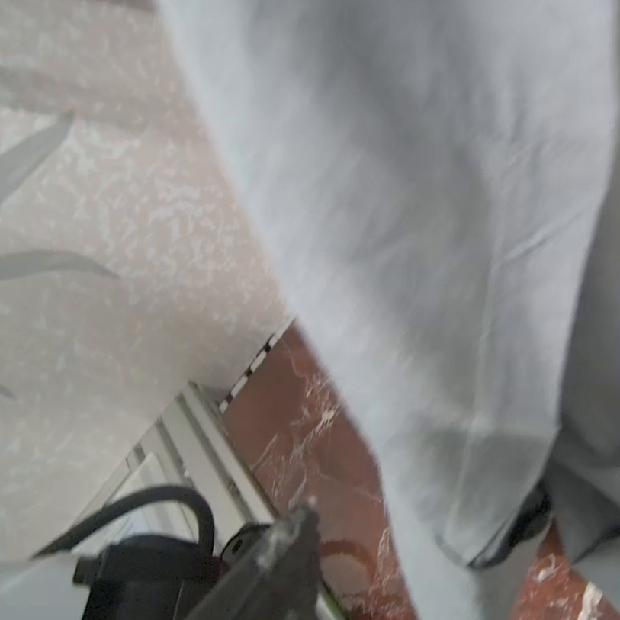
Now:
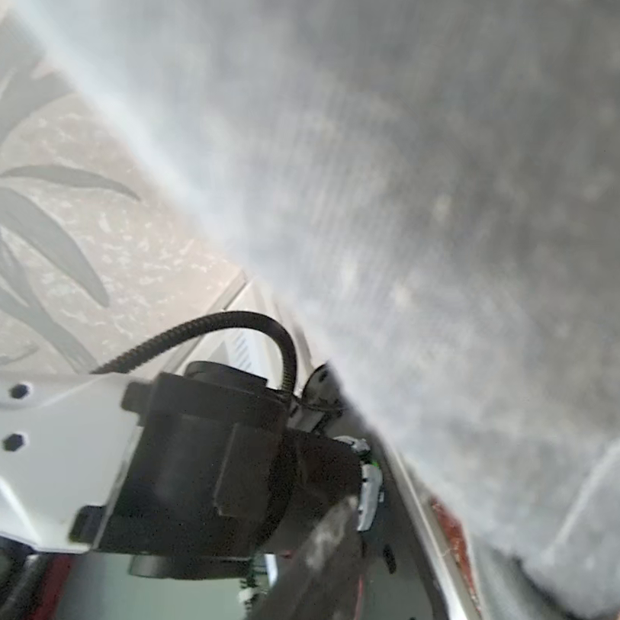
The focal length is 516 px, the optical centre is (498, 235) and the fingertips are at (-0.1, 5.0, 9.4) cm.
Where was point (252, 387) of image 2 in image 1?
[189, 547]
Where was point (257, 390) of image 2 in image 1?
[194, 550]
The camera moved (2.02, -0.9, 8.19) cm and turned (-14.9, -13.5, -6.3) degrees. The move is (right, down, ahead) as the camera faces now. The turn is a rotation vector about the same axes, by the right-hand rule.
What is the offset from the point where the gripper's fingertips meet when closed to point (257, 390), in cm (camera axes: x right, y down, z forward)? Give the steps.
Match in image 1: (194, 550)
Lens distortion: small
Corrected for the turn = (194, 550) rotated by (14.9, 13.5, 6.3) degrees = (342, 346)
Parallax in x = 342 - 257 = 85 px
Pixels from centre = 342 - 498 = -156 px
Depth = (focal length * move right - pixels from centre * move ahead) / parallax = (516 * 2.02 - (-156) * 8.19) / 85 = (1042.32 - (-1277.64)) / 85 = 2319.96 / 85 = 27.3 cm
Right of the camera ~ -12.7 cm
Down from the camera ~ 7.7 cm
Offset = (right, down, depth) - fingertips = (-12.7, 7.7, 27.3) - (-0.1, 5.0, 9.4) = (-12.6, 2.7, 17.9) cm
Would closing now pinch that exact spot? no
